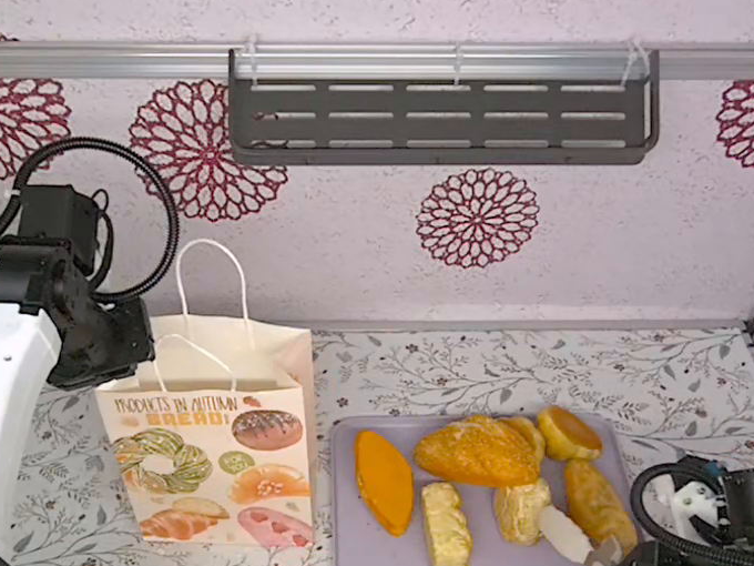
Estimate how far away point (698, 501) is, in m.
0.727
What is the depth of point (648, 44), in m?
0.938
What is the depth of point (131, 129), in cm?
103.3
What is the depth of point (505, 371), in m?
1.188
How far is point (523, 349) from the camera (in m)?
1.218
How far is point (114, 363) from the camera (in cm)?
75.4
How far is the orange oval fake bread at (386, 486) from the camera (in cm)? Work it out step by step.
Opposite edges: (386, 442), (386, 531)
Actual size ≈ 11.0 cm
Size in pixels = 531 − 442 = 89 px
Focal length ≈ 830 px
Distance = focal length × actual size ÷ size in pixels = 830 × 11.0 ÷ 89 = 102.6 cm
